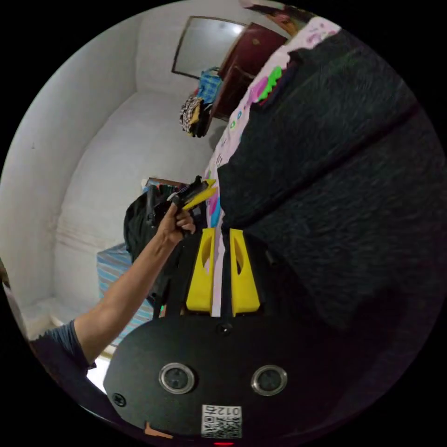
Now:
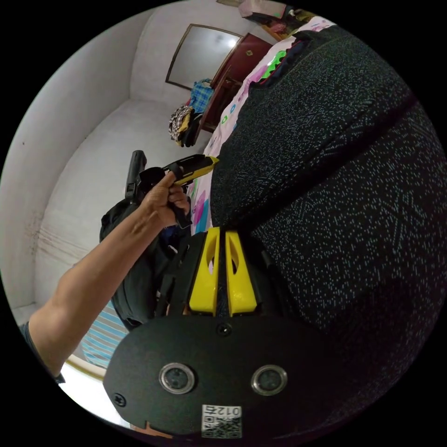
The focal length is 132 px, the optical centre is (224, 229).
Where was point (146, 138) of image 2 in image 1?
[157, 130]
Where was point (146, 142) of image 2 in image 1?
[157, 134]
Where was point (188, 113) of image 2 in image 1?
[198, 104]
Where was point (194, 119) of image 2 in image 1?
[204, 110]
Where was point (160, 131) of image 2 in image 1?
[170, 122]
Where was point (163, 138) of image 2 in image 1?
[174, 129]
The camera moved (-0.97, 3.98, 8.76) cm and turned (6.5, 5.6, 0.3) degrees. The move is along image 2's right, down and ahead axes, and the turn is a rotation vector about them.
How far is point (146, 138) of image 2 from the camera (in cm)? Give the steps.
In image 1: (157, 130)
Lens distortion: too large to triangulate
Estimated depth ≈ 183.0 cm
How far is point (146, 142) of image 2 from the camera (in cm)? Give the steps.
In image 1: (157, 134)
Lens distortion: too large to triangulate
Estimated depth ≈ 182.9 cm
